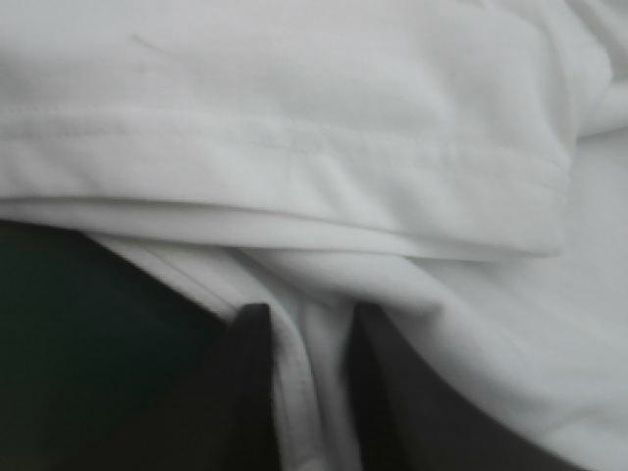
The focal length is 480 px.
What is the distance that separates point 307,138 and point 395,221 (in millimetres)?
29

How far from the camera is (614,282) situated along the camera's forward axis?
0.13m

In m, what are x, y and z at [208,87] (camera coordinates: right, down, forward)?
(-0.023, -0.028, 0.112)

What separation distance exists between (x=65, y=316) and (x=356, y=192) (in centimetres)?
7.4

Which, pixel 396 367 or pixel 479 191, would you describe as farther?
pixel 479 191

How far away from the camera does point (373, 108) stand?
0.12 metres

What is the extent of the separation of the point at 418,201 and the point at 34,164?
0.284 feet

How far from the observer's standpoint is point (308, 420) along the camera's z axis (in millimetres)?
114

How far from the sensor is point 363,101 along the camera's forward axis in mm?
117

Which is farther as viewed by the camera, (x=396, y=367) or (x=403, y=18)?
(x=403, y=18)

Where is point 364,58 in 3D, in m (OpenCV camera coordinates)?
(0.013, -0.037, 0.119)

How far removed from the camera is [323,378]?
115 mm

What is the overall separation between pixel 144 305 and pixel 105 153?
0.119 ft

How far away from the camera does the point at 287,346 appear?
113 millimetres

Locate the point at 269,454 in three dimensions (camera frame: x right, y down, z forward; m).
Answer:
(-0.009, 0.055, 0.111)

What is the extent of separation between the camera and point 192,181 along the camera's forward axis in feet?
0.35

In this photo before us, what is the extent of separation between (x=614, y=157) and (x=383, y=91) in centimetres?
7.7

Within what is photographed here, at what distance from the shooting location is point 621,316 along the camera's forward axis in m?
0.13

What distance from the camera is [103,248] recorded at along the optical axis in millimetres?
115
